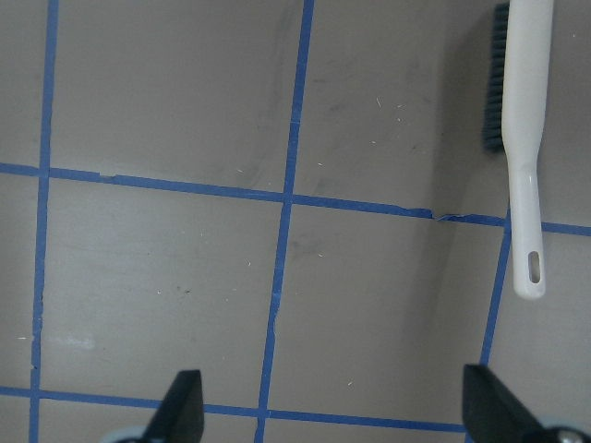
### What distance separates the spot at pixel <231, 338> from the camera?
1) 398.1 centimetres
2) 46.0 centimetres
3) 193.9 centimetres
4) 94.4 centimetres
2

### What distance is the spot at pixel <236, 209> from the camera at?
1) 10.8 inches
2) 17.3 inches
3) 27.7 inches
2

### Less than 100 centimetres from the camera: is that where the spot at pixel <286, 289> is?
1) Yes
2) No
1

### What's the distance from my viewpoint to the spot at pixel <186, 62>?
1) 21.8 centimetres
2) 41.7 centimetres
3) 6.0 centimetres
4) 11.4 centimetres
2

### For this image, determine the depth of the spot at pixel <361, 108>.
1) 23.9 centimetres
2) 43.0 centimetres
2

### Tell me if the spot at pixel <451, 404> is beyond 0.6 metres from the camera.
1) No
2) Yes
1

